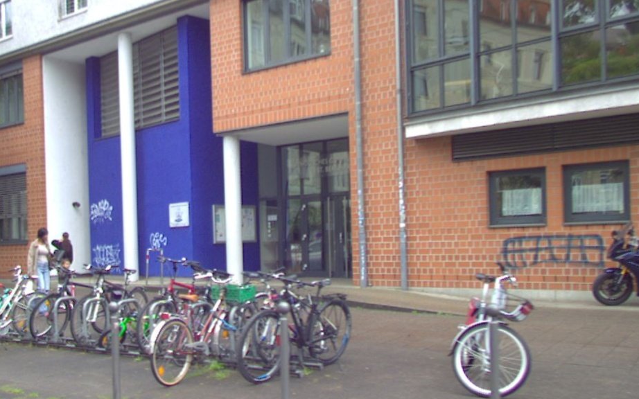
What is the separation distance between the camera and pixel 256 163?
1963cm

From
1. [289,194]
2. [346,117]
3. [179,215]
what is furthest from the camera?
[289,194]

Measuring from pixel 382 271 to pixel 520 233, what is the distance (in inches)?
107

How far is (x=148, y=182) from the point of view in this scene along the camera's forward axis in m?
18.9

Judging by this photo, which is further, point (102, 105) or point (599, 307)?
point (102, 105)

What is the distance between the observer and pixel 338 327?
7506 millimetres

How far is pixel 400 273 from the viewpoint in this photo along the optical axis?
1449 centimetres

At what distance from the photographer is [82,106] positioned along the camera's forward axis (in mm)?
21821

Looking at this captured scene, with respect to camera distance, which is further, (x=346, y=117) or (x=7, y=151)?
(x=7, y=151)

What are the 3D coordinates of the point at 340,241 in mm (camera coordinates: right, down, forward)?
(490, 1065, 18352)

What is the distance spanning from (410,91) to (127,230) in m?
8.73

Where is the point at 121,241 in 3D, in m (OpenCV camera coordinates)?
(-5.79, 1.18, 19.73)

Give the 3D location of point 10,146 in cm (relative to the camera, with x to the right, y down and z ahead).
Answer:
(-987, -172, 2102)

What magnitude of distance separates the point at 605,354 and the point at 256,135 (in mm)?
11496

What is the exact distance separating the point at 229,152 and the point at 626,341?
10376 mm

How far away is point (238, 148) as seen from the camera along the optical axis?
1700 cm

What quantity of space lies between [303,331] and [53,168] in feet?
51.3

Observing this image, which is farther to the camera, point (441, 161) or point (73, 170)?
point (73, 170)

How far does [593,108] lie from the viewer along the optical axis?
12.6 metres

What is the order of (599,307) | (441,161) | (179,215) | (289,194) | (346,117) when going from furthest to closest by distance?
1. (289,194)
2. (179,215)
3. (346,117)
4. (441,161)
5. (599,307)

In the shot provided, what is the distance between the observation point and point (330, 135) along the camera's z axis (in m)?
18.5

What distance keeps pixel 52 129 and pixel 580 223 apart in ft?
49.2

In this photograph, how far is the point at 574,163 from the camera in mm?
13189
